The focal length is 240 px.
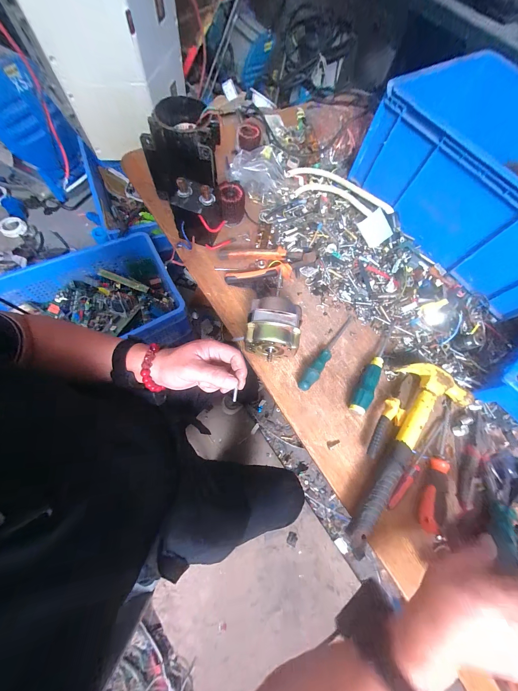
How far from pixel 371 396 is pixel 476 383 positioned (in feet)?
0.682

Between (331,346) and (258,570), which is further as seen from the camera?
(258,570)

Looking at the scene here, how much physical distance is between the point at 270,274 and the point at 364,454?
0.358 metres

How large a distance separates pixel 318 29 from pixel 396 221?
1220 millimetres

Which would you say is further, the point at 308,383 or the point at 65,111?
the point at 65,111

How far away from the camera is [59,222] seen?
1.215 meters

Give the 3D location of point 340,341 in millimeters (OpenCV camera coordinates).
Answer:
(155, -8, 464)

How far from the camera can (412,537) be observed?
37.1 centimetres

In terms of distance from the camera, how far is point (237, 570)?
865 millimetres

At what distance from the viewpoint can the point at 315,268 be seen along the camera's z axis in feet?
1.646

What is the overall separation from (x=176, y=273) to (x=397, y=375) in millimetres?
1106

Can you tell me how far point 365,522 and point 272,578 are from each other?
2.612 feet

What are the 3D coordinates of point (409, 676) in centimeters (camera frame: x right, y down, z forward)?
(13.7, 30.1, 22.3)

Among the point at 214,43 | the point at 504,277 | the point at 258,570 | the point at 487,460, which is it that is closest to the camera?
the point at 487,460

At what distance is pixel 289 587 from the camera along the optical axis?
876 mm

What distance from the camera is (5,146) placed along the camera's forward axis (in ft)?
3.240

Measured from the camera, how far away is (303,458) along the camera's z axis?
3.443ft

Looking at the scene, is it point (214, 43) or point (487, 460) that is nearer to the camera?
point (487, 460)

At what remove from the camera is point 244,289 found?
480mm

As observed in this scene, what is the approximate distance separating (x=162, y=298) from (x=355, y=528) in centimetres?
94.7

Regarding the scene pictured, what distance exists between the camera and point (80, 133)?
37.04 inches

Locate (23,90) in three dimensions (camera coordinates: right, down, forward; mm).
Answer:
(-855, -924, 888)

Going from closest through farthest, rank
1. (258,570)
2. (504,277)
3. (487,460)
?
1. (487,460)
2. (504,277)
3. (258,570)
